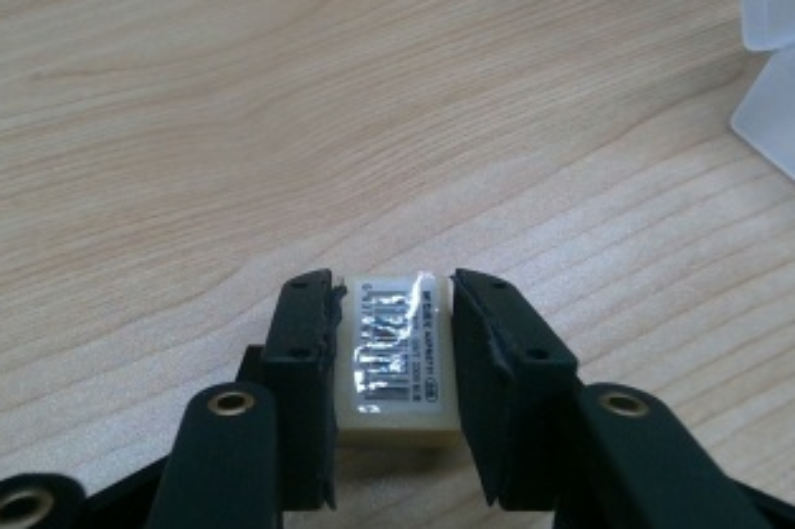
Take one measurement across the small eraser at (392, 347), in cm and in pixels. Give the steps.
Physical span: about 3.0 cm
Edge pixels: (387, 276), (399, 443)
Span in pixels = sqrt((399 - 387)^2 + (443 - 276)^2) = 167 px
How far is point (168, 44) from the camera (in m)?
0.174
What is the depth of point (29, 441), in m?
0.108
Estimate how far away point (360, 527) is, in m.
0.098
